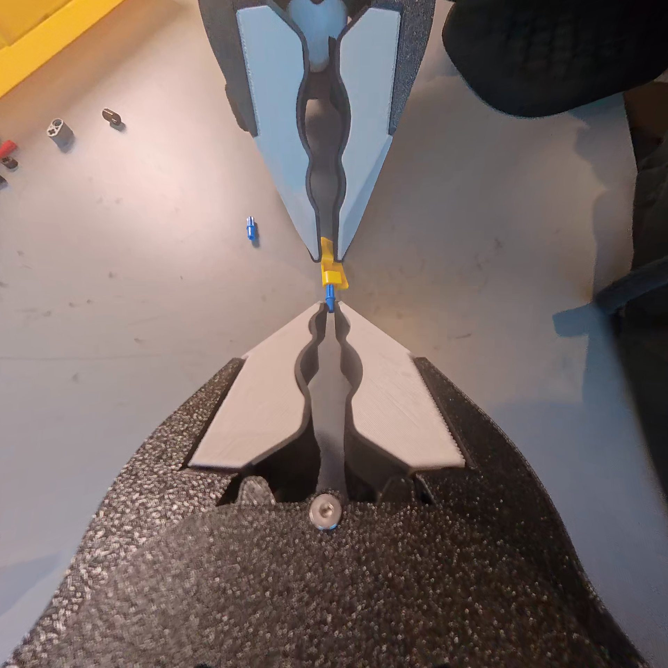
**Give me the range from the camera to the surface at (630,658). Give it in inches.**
1.6 in.

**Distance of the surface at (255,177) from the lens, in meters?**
0.195 m.

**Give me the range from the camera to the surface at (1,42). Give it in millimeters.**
178 mm.

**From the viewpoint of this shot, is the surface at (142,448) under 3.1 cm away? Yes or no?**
No.

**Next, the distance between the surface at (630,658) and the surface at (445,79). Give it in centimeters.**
30.9 cm.

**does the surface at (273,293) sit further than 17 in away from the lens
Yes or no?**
No.

